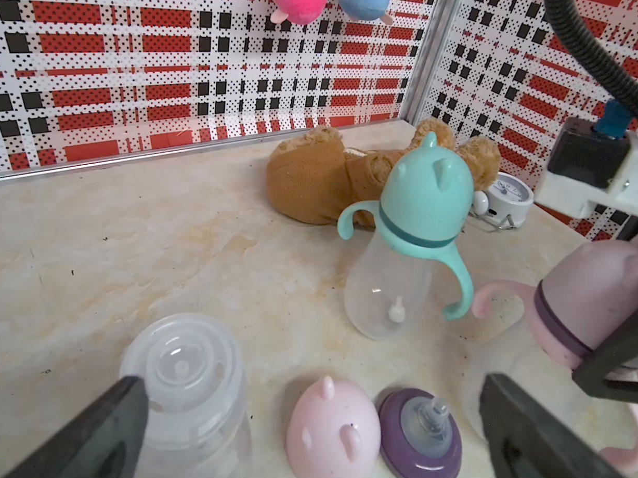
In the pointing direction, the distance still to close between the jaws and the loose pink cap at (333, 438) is 73 mm.
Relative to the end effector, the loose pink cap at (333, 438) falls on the right.
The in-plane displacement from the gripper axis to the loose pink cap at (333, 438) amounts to 14 mm to the right and 146 mm down.
